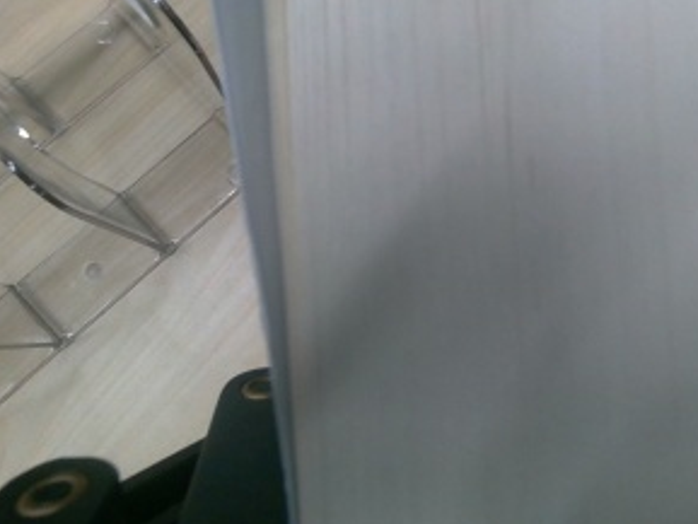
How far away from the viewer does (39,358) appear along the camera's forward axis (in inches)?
12.40

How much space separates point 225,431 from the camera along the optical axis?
3.12 inches

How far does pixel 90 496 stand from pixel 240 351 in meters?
0.249

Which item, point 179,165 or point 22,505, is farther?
point 179,165

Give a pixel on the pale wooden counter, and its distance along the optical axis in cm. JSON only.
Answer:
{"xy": [160, 351], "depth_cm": 31.4}

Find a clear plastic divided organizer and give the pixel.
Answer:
(15, 206)

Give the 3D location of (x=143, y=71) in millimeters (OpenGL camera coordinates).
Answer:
(-125, 117, -334)

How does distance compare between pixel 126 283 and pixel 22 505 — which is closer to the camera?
pixel 22 505

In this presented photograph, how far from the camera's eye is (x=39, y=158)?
32.9cm

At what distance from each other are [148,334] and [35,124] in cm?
14.5

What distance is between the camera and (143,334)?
1.036 ft

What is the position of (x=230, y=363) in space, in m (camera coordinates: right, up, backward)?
(-0.068, -0.059, -0.313)

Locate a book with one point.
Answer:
(522, 278)

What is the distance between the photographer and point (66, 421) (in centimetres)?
31.1

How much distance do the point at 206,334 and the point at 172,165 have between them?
0.104m

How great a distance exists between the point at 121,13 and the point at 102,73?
0.041 m

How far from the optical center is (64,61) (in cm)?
33.5

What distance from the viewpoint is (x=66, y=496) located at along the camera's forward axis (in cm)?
6.7

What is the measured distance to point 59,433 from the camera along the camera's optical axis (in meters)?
0.310
